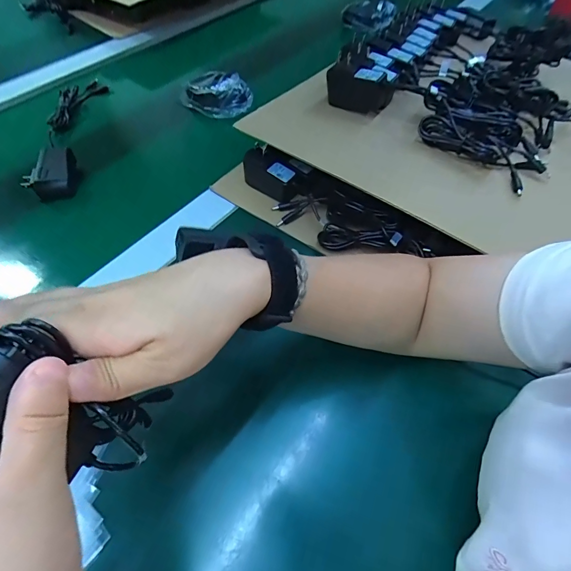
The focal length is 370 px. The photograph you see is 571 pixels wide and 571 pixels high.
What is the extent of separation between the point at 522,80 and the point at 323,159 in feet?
0.89

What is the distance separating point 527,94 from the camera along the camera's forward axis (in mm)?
445

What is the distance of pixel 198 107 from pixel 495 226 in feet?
1.63

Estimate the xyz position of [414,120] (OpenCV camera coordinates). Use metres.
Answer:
(0.171, -0.219, 0.494)

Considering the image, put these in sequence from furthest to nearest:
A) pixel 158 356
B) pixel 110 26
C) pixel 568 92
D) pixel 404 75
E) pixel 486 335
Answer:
1. pixel 110 26
2. pixel 568 92
3. pixel 404 75
4. pixel 486 335
5. pixel 158 356

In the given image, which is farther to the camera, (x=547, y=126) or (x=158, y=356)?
(x=547, y=126)

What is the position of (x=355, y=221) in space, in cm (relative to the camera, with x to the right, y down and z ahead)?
(8.2, -7.6, 43.9)

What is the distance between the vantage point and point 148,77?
2.677 ft

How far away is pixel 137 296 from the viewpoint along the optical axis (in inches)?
7.15

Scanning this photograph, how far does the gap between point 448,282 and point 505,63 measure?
46.7 centimetres

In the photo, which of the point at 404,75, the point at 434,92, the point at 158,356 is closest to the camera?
the point at 158,356

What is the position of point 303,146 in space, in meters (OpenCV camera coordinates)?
(0.026, -0.197, 0.529)

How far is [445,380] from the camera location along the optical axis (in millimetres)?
336

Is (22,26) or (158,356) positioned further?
(22,26)

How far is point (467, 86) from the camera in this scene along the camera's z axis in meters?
0.46

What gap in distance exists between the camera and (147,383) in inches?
7.01

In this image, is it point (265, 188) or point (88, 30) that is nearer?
point (265, 188)

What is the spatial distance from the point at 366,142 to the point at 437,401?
12.60 inches

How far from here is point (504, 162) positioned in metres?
0.41

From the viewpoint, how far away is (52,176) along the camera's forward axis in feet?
1.56

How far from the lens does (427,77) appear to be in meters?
0.47

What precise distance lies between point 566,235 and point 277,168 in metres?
0.42
